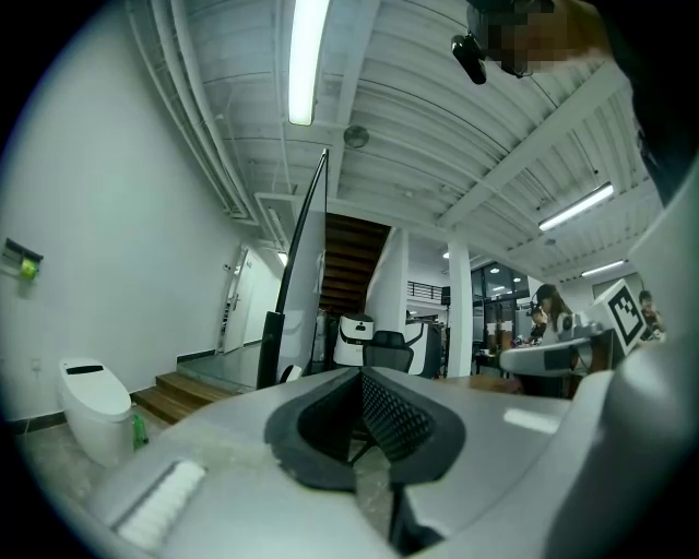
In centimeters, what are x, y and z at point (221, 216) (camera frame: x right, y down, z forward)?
(-201.5, -100.1, 204.5)

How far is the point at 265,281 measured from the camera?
406.3 centimetres

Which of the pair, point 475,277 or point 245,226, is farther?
point 475,277

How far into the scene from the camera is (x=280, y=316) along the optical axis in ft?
1.017

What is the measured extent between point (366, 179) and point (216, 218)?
2212 mm

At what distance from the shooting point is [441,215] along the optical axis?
2250mm

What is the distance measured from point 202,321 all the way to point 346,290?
2.637m

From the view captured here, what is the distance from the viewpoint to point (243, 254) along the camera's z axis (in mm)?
2901

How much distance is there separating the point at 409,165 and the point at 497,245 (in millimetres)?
2406

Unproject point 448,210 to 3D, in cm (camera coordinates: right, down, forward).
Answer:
(139.5, -104.6, 209.9)

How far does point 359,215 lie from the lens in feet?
7.161

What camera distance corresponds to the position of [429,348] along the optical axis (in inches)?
87.33

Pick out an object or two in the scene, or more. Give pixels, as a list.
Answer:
- whiteboard (311, 268)

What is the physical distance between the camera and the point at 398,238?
2475 mm

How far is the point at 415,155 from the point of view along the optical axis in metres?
1.437

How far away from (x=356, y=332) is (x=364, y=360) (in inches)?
36.90

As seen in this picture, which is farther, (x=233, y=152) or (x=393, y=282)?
(x=393, y=282)

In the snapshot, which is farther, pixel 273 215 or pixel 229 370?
pixel 273 215
